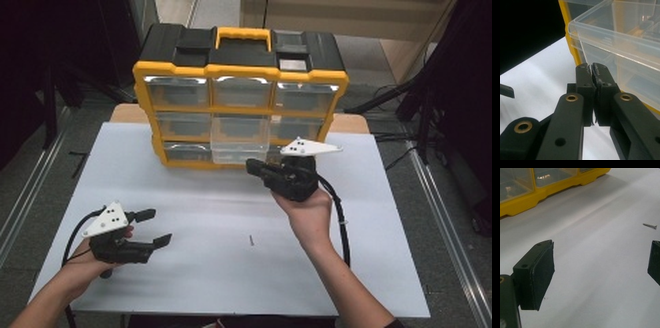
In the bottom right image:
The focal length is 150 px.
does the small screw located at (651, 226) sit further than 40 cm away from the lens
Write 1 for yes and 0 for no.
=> 0
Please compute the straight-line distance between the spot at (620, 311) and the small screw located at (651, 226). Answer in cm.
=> 17.8
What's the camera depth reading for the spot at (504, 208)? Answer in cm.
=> 23.8
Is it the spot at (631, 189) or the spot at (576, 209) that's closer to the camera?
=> spot at (576, 209)
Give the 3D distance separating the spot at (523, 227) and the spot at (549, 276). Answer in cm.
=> 16.9
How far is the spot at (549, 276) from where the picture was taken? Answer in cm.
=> 9.5
